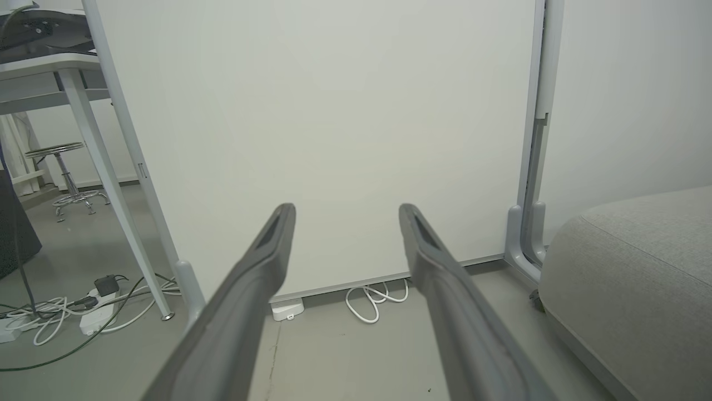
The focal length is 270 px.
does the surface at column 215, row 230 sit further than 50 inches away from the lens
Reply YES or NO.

NO

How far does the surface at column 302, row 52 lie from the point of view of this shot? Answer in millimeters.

590 millimeters

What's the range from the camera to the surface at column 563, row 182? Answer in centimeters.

80 centimeters

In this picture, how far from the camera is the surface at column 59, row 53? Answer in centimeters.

59 centimeters

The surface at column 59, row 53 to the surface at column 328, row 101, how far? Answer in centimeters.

64 centimeters

